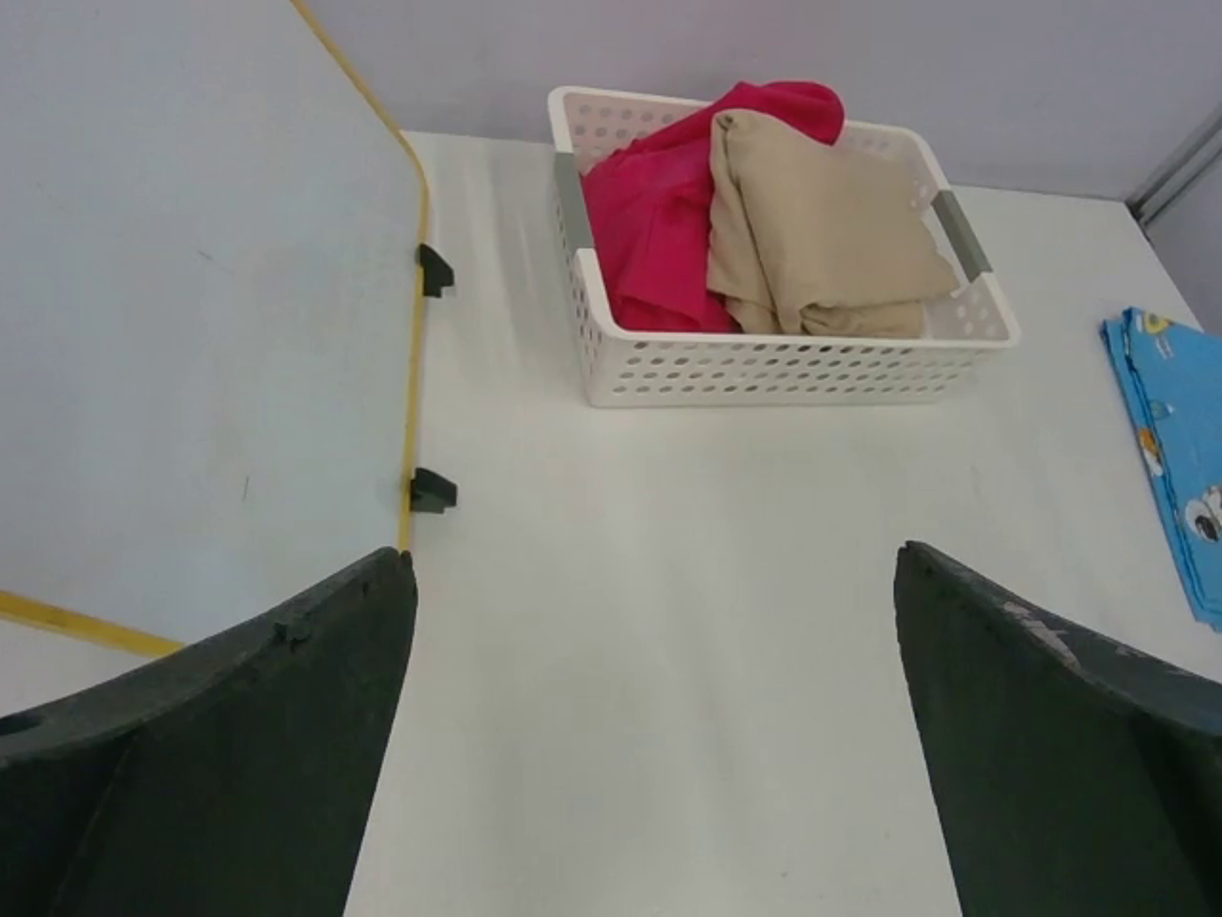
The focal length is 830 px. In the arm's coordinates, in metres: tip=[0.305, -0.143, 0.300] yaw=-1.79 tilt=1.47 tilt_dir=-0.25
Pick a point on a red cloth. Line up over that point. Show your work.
Red cloth: pixel (646, 190)
Where the gripper would land: (481, 833)
Gap right in the image ≈ 0.051 m
Gap up in the image ≈ 0.362 m
Image right, in the arm's axes = (cos(yaw), sin(yaw)) = (cos(-1.79), sin(-1.79)) = (-0.217, -0.976)
Image up, in the arm's axes = (-sin(yaw), cos(yaw)) = (0.976, -0.217)
Move = gap right * image right + gap up * image up = 0.051 * (-0.217, -0.976) + 0.362 * (0.976, -0.217) = (0.342, -0.128) m
New position = tip + move = (0.305, -0.143) + (0.342, -0.128) = (0.647, -0.271) m
Length of the move = sqrt(0.342^2 + (-0.128)^2) = 0.365 m
Already lined up (within 0.02 m)? 0.365 >= 0.02, so no
